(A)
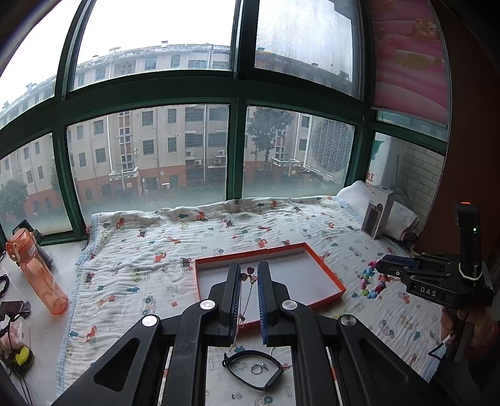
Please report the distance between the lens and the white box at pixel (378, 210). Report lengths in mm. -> 555 millimetres
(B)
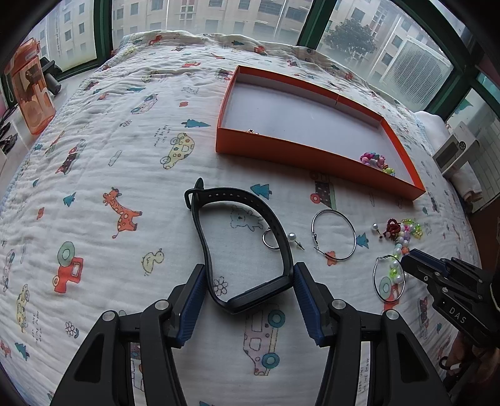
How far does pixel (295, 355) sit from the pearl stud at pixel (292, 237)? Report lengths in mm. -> 91 millimetres
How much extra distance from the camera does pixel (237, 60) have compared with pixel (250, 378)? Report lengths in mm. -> 210 millimetres
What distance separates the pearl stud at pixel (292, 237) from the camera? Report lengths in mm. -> 149 millimetres
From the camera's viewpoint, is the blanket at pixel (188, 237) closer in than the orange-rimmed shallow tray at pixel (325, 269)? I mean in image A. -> no
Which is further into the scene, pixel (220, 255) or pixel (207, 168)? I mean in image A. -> pixel (207, 168)
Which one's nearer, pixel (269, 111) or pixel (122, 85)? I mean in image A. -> pixel (122, 85)
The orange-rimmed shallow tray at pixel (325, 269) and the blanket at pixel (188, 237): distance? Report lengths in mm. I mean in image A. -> 387 millimetres
